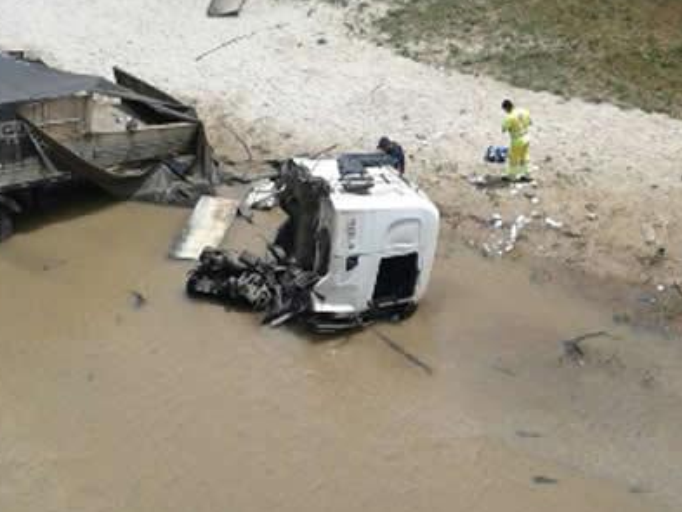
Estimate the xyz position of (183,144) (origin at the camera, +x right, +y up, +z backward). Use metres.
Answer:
(-2.26, 1.59, -16.20)

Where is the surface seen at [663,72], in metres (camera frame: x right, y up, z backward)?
(5.34, 3.04, -19.05)

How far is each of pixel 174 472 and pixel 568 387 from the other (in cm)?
450

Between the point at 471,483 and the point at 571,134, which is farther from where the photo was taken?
the point at 571,134

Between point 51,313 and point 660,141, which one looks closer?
point 51,313

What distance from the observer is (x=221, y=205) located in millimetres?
15917

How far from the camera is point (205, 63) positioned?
1995cm

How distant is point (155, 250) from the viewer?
15.2 metres

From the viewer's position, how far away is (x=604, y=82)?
1878 cm

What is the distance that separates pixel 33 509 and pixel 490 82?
1109cm

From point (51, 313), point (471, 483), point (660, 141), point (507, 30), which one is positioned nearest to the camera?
point (471, 483)

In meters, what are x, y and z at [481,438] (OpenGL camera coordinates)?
(1.49, -1.93, -12.00)

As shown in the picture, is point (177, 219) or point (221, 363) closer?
point (221, 363)

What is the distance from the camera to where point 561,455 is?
11822 millimetres

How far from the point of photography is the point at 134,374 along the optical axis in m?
12.8

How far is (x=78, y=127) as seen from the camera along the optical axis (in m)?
15.0

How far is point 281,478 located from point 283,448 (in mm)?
460

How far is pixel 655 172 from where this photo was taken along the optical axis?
1633 cm

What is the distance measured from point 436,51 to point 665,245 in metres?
6.59

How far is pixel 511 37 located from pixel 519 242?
629 cm

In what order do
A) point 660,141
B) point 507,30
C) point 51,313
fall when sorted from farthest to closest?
point 507,30 > point 660,141 > point 51,313

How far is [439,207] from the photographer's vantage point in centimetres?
1597

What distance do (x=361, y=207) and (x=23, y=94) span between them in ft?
15.9
